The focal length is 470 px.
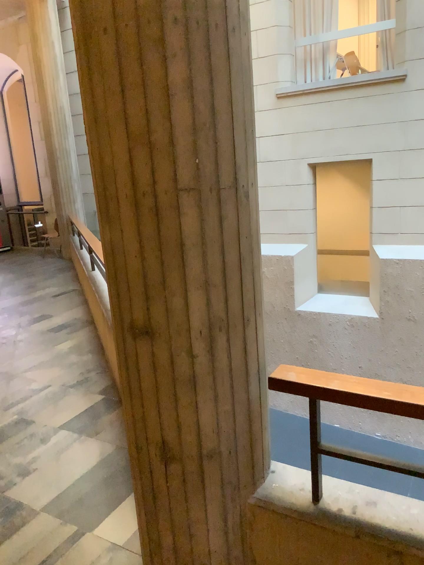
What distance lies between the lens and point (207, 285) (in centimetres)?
142

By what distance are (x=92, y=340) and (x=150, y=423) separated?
10.4ft

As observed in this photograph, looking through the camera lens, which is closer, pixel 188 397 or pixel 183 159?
pixel 183 159

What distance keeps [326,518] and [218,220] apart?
1015 millimetres

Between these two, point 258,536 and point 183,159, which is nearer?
point 183,159

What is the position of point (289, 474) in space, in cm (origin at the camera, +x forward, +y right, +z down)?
(172, 29, 73)

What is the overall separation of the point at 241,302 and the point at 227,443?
1.56ft

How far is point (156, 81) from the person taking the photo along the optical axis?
1.27 metres

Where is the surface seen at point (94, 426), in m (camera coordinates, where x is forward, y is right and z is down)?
(3.05, -0.75, 0.97)

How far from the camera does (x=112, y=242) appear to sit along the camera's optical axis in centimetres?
145

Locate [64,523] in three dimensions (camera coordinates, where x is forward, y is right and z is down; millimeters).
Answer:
(2217, -694, 1166)

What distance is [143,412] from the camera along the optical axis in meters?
1.55

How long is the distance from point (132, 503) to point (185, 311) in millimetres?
1286

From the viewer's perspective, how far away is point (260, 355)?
5.12ft

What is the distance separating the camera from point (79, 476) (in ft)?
8.34

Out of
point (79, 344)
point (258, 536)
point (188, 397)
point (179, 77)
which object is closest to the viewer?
point (179, 77)

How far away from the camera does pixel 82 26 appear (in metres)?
1.32

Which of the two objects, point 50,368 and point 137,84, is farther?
point 50,368

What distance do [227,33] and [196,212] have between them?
51cm

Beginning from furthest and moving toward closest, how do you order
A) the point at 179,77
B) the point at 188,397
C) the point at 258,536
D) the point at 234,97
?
the point at 258,536
the point at 188,397
the point at 234,97
the point at 179,77

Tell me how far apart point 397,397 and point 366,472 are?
0.45m

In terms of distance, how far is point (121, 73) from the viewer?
128 cm

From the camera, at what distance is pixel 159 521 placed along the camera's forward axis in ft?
5.44
